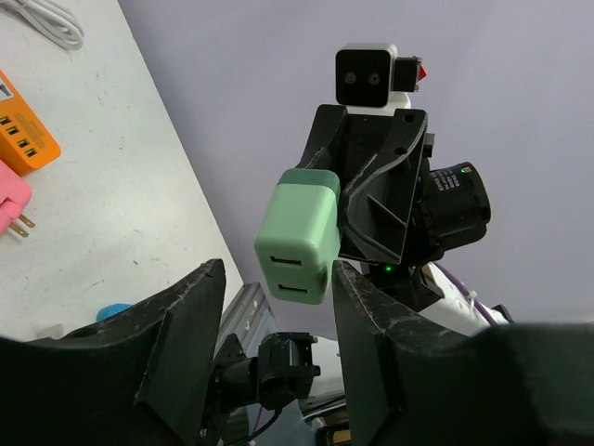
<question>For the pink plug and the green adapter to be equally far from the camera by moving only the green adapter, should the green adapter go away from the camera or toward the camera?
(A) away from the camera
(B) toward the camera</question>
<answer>A</answer>
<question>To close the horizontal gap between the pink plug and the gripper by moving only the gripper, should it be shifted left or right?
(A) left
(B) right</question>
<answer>A</answer>
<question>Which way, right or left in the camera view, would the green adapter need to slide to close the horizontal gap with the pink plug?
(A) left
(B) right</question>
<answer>A</answer>
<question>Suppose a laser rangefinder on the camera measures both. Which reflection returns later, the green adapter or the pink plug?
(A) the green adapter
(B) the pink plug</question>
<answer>B</answer>
